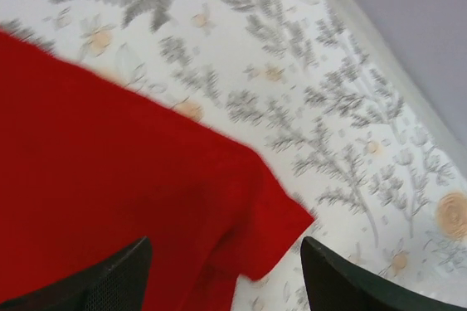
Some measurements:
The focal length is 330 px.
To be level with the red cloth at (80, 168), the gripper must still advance 7 centimeters.
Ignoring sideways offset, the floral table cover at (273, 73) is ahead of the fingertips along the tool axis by 14 centimeters.
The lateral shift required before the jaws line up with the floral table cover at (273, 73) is 3 centimeters right.
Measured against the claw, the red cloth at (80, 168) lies left.
